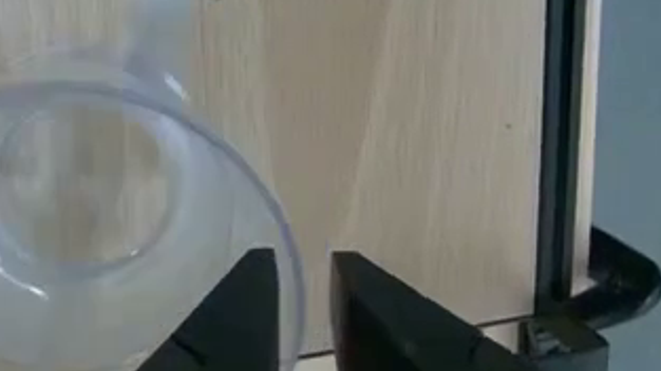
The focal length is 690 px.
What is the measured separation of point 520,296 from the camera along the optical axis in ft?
0.727

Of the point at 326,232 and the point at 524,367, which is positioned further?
the point at 326,232

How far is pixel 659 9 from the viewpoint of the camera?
116.6 cm

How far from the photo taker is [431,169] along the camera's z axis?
200mm

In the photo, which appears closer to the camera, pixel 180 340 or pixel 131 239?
pixel 180 340

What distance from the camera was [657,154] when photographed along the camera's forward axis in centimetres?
125.0

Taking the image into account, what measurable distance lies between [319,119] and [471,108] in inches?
1.74

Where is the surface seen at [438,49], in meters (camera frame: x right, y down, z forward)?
(0.029, -0.037, 0.190)

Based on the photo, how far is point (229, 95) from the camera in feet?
0.579

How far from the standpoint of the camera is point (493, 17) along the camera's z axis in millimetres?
192

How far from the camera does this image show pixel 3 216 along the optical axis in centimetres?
16.8

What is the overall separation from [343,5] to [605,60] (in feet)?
3.562

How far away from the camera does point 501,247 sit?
214 mm

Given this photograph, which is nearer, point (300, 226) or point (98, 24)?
point (98, 24)

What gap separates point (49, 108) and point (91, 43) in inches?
0.76

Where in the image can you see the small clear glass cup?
(7, 249)

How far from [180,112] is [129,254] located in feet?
0.135

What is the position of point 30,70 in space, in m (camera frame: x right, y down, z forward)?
(-0.073, -0.028, 0.161)
